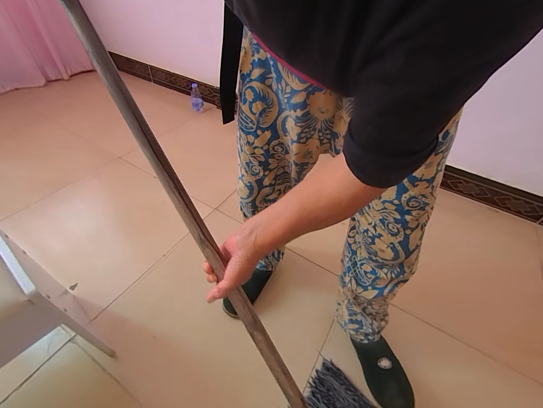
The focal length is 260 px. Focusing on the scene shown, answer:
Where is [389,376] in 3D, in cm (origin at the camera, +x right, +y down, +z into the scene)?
(28.7, 42.0, 63.7)

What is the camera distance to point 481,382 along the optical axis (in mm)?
716

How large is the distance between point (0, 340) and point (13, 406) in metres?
0.33

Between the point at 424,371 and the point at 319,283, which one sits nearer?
the point at 424,371

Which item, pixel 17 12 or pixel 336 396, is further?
pixel 17 12

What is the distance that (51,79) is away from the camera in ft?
5.75

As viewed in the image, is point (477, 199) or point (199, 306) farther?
point (477, 199)

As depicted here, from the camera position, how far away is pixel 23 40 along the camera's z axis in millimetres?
1583

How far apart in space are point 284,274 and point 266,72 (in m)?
0.78

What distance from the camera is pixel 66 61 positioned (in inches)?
69.89

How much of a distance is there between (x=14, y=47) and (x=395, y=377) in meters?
2.46

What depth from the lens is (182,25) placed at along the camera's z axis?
68.07 inches

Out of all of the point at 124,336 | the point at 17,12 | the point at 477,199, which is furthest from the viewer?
the point at 17,12

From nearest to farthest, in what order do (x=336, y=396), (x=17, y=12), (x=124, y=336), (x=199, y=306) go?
(x=336, y=396) < (x=124, y=336) < (x=199, y=306) < (x=17, y=12)

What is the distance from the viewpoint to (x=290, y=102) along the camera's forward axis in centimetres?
40.6

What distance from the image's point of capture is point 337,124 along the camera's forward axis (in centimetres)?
41.4

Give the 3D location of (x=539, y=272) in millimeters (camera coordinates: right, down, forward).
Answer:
(1061, 269, 1033)

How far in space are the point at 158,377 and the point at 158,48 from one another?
1.89 metres

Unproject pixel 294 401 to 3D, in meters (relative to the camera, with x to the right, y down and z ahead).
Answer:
(0.040, 0.344, 0.454)

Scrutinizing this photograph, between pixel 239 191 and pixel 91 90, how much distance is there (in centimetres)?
197.5

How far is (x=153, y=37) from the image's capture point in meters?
1.73

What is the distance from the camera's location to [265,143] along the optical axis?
1.633 feet

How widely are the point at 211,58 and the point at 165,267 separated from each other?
5.023 ft
